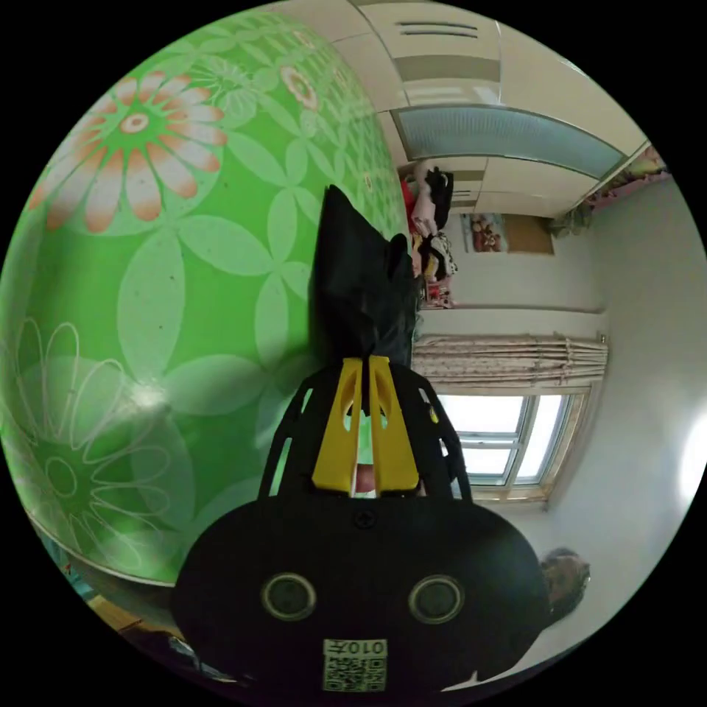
> What's the depth to the surface at [456, 350]?
1: 1.73 metres
2: 5.28 metres
3: 3.64 metres
4: 2.51 metres
4
> Between the surface at [447, 313] and the surface at [484, 327], how far is it?
1: 0.33 metres
2: 0.55 metres
2
> What's the spatial distance between the surface at [456, 350] and the surface at [477, 343]?
1: 0.28 metres
2: 0.14 metres
3: 0.06 metres
4: 0.03 metres
1
